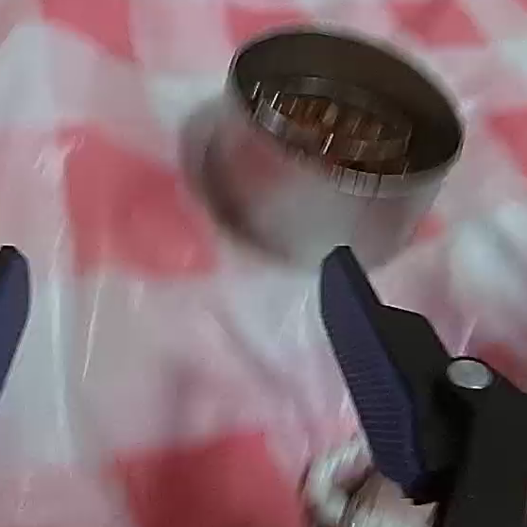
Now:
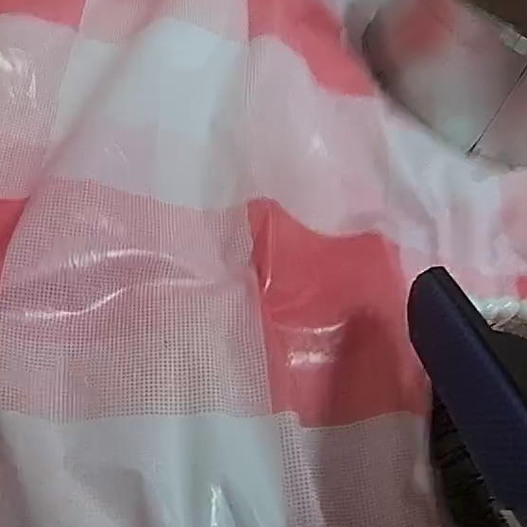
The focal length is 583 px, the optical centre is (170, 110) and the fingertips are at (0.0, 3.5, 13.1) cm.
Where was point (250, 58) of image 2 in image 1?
[83, 302]
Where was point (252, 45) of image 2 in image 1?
[83, 285]
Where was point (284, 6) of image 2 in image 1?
[110, 203]
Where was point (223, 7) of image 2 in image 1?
[49, 234]
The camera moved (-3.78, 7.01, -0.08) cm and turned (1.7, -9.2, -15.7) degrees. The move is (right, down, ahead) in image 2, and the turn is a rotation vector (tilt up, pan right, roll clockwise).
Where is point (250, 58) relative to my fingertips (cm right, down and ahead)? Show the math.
Match in image 1: (83, 302)
Lens distortion: small
Corrected for the turn = (83, 302) rotated by (-1.7, 9.2, 15.7) degrees = (125, 300)
Shift in y = 300 - 58 = 242 px
Pixels from centre = 300 - 110 = 190 px
Depth = (focal length * move down - pixels from centre * move ahead) / shift = (583 * 7.01 - 190 * (-0.08)) / 242 = (4086.83 - (-15.2)) / 242 = 4102.03 / 242 = 17.0 cm
Right of the camera = (x - centre x) * depth / focal length = (250 - 170) * 17.0 / 583 = 2.3 cm
Down from the camera = (y - centre y) * depth / focal length = (58 - 110) * 17.0 / 583 = -1.5 cm
Offset = (right, down, depth) - fingertips = (2.3, -1.5, 17.0) - (0.0, 3.5, 13.1) = (2.3, -5.0, 3.9) cm
If I closed now, would that point be between the fingertips? no
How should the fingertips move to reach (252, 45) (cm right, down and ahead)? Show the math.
Match in image 1: (83, 285)
Lens distortion: small
Corrected for the turn = (83, 285) rotated by (-1.7, 9.2, 15.7) degrees = (130, 283)
Shift in y = 283 - 45 = 238 px
Pixels from centre = 283 - 110 = 173 px
Depth = (focal length * move down - pixels from centre * move ahead) / shift = (583 * 7.01 - 173 * (-0.08)) / 238 = (4086.83 - (-13.84)) / 238 = 4100.67 / 238 = 17.2 cm
Right of the camera = (x - centre x) * depth / focal length = (252 - 170) * 17.2 / 583 = 2.4 cm
Down from the camera = (y - centre y) * depth / focal length = (45 - 110) * 17.2 / 583 = -1.9 cm
Offset = (right, down, depth) - fingertips = (2.4, -1.9, 17.2) - (0.0, 3.5, 13.1) = (2.4, -5.4, 4.1) cm
If I closed now, would that point be between the fingertips? no
